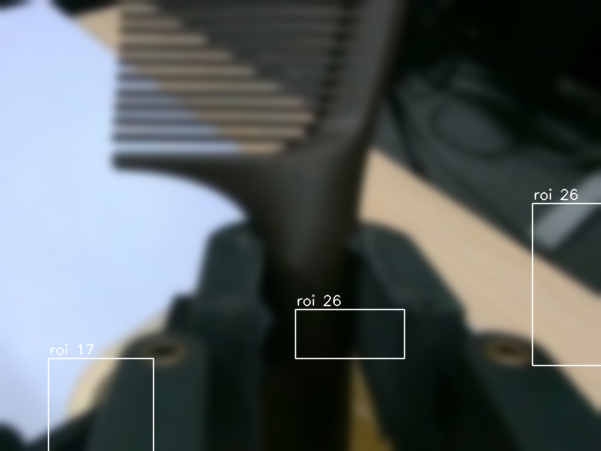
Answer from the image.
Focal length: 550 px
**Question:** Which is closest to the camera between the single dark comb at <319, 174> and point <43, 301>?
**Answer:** The single dark comb at <319, 174>.

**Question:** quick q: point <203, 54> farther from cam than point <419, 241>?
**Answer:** No.

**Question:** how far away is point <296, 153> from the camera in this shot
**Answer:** 3.7 inches.

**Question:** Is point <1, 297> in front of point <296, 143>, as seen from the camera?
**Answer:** No.

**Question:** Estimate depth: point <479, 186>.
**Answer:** 57.3 inches.

